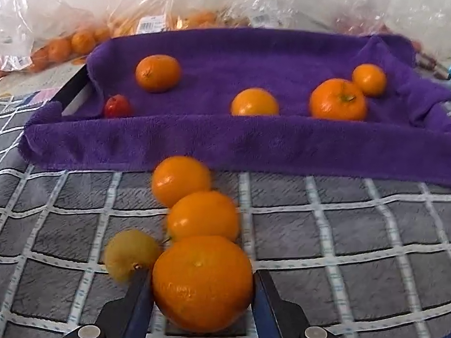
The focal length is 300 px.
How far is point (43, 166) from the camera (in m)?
0.203
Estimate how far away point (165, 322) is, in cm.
12.4
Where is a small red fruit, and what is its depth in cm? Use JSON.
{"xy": [118, 106], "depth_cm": 22.3}
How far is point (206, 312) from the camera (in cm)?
9.9
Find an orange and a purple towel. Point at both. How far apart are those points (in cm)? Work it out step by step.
Orange: at (203, 276), depth ≈ 10.2 cm
Purple towel: at (407, 139), depth ≈ 15.4 cm
Gap across the image ≈ 14.6 cm
Depth gap = 15.4 - 10.2 = 5.2 cm
Total distance = √(gap across the image² + depth gap²) = √(14.6² + 5.2²) = 15.5 cm
